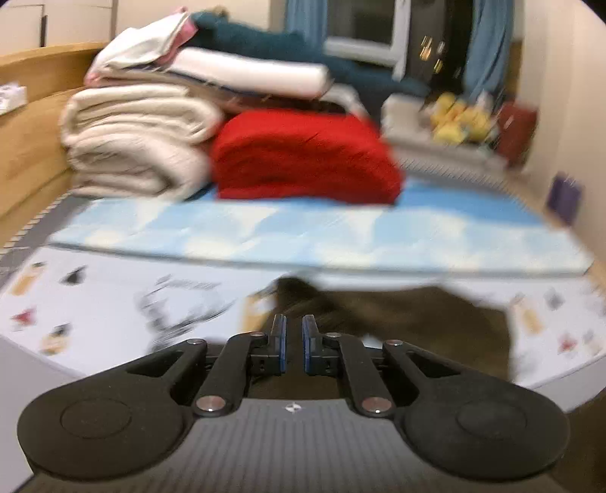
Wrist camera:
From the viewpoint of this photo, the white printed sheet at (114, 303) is 48.4 centimetres away.
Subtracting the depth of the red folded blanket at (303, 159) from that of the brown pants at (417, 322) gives -27.7 centimetres.
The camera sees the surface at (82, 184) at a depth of 81.1 centimetres.
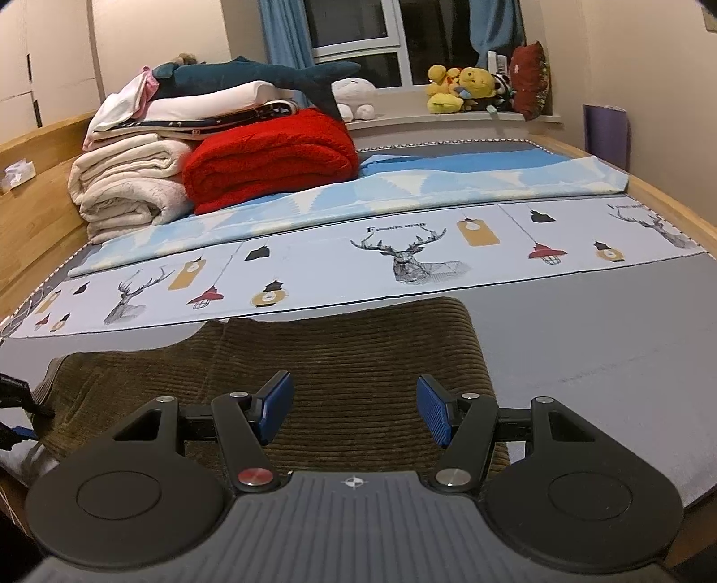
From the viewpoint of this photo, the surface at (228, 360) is 37.0 centimetres away.
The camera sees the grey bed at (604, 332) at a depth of 34.6 centimetres.
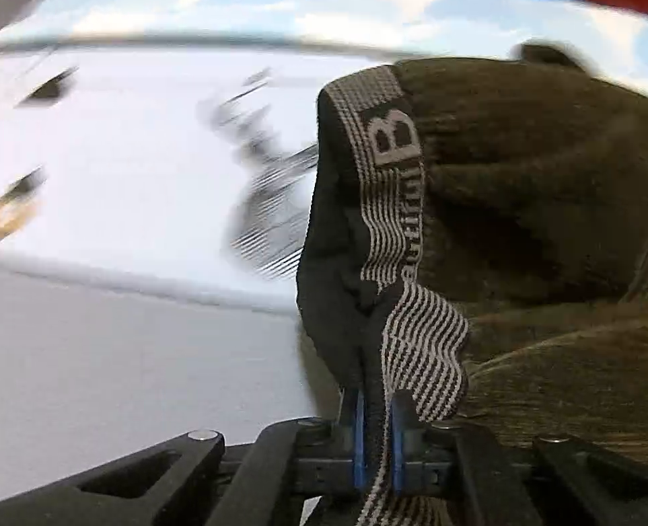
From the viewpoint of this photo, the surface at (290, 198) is 32.9 centimetres away.
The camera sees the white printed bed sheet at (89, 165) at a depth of 35.9 centimetres.
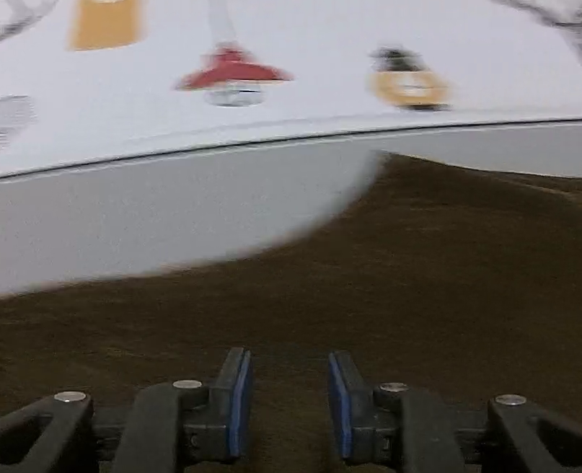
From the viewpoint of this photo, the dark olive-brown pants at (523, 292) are 28.2 centimetres away.
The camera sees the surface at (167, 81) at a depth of 38.2 centimetres.
